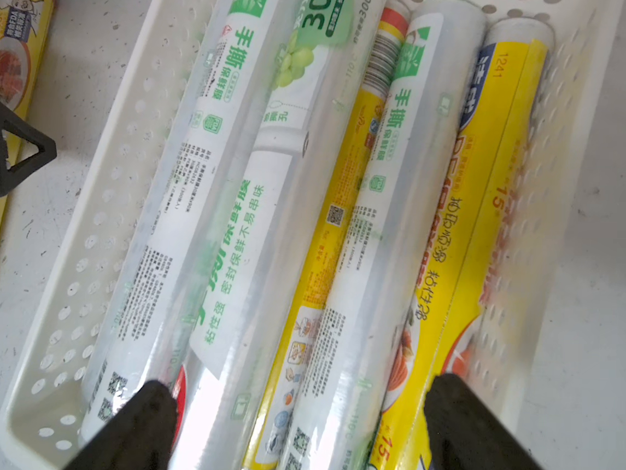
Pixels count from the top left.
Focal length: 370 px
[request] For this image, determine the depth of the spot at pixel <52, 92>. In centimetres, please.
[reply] 33
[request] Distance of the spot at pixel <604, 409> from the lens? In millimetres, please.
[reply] 237
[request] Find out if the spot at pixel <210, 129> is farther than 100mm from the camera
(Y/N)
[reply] Y.
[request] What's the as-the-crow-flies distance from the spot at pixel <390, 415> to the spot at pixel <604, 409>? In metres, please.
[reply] 0.12
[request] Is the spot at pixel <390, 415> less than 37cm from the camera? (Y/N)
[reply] Y.
